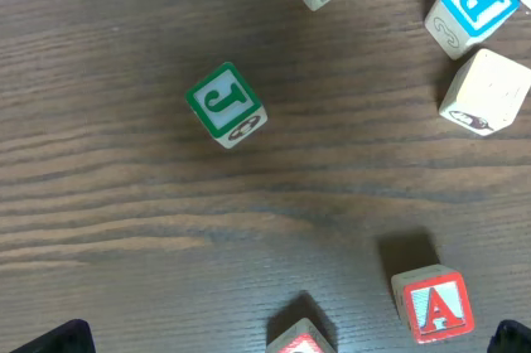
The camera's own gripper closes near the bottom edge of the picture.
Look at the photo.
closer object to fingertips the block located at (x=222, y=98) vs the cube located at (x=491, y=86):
the block
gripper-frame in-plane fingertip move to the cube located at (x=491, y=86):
0.101 m right and 0.034 m up
